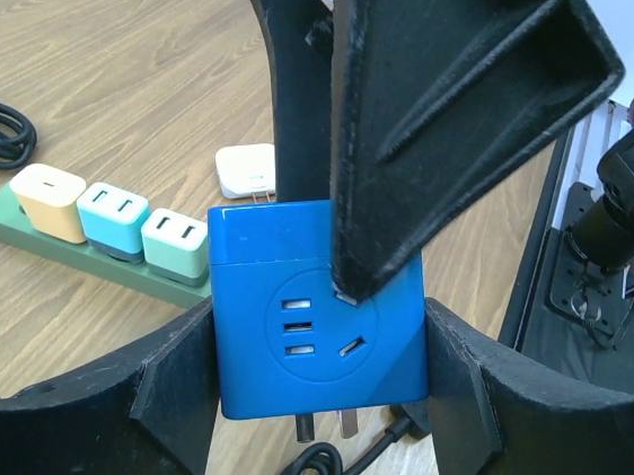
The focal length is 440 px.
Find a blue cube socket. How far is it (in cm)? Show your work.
Pixel: (301, 350)
Endpoints: (215, 315), (423, 296)
Size in the image = √((423 − 215)² + (315 − 296)²) = 209 px
True size ≈ 5.7 cm
Distance = focal length × true size ÷ size in the image = 440 × 5.7 ÷ 209 = 12.0 cm
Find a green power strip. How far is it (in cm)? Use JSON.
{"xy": [3, 216], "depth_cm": 32.2}
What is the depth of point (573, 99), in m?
0.098
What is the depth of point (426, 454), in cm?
31.5
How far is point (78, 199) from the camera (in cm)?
28.9
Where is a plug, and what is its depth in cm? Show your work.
Pixel: (114, 214)
Endpoints: (78, 208), (140, 231)
Size in the image = √((140 − 78)² + (231 − 208)²) = 66 px
True size ≈ 4.0 cm
Distance = focal length × true size ÷ size in the image = 440 × 4.0 ÷ 66 = 26.7 cm
